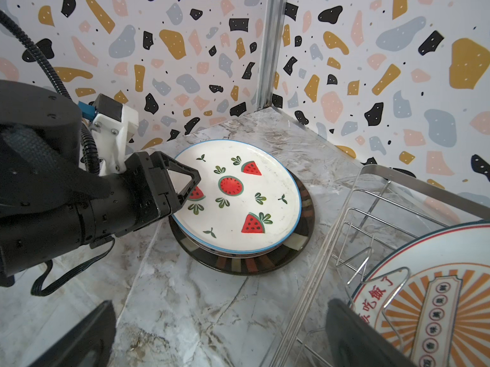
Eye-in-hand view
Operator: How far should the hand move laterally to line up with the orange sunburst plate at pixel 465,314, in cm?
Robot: right by 18.3 cm
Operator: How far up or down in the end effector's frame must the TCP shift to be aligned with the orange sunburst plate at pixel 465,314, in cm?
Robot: down by 6.2 cm
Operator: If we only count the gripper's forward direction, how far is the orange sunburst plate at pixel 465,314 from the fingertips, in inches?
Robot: about 1.5 in
